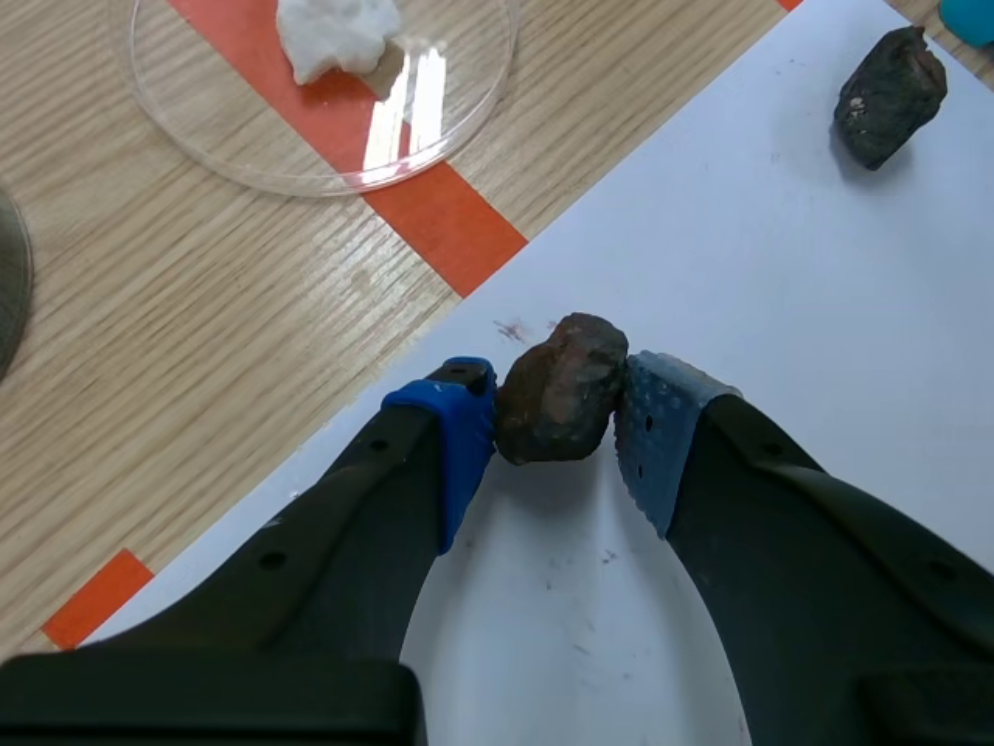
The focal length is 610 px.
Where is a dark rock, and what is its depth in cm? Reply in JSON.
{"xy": [556, 397], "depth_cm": 11.2}
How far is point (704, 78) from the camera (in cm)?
14.9
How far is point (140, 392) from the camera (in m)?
0.122
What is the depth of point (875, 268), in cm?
13.9
